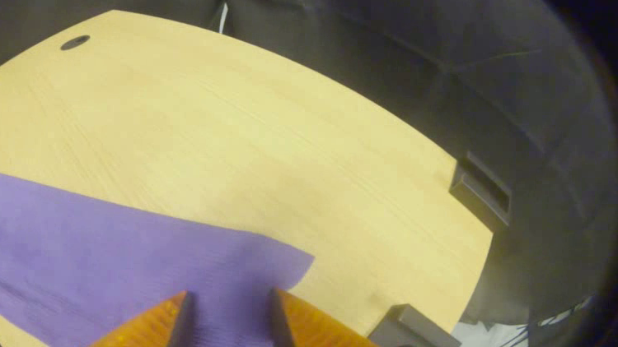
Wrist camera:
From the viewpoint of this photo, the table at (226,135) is 0.200m away.
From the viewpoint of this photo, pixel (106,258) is 0.117m away.
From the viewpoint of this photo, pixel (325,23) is 0.449m away.
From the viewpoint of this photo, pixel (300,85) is 0.259m away.
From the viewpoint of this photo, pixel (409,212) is 0.203m away.
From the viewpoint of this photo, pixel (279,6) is 0.458m away.
